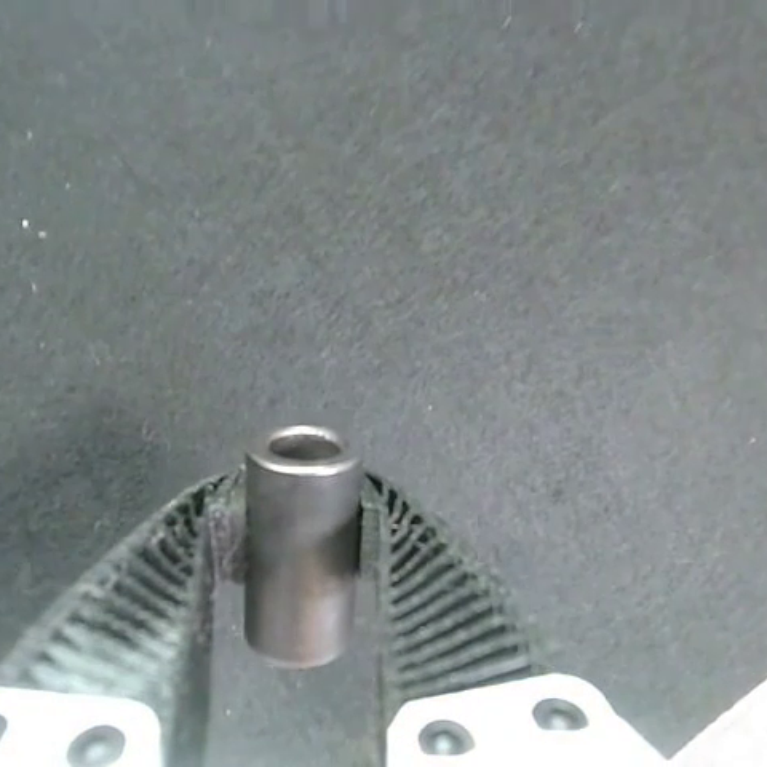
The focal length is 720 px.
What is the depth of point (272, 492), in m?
0.116
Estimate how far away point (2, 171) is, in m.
0.165
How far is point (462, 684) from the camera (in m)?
0.083
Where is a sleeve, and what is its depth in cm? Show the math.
Pixel: (301, 563)
Edge pixels: (245, 543), (358, 549)
Size in the image = √((358 - 245)² + (549 - 543)²) = 113 px
Real size ≈ 1.9 cm
Depth = focal length × real size / size in the image = 720 × 1.9 / 113 = 12.1 cm
